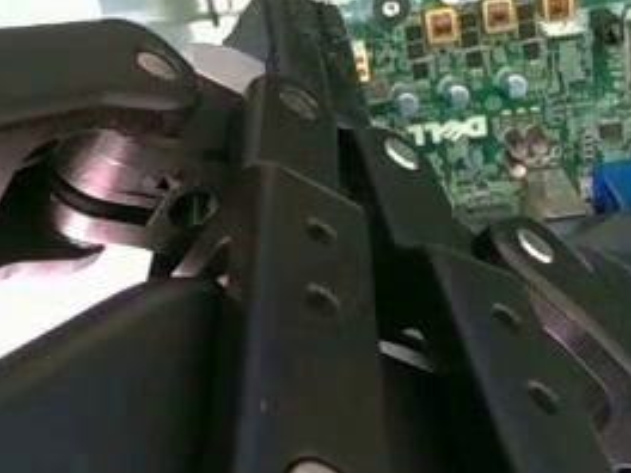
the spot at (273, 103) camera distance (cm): 11.7
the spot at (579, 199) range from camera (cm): 32.9
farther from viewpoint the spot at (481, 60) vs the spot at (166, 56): spot at (481, 60)
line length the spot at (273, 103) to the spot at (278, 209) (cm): 2.7
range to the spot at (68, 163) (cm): 10.8
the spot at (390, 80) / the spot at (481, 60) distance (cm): 3.0
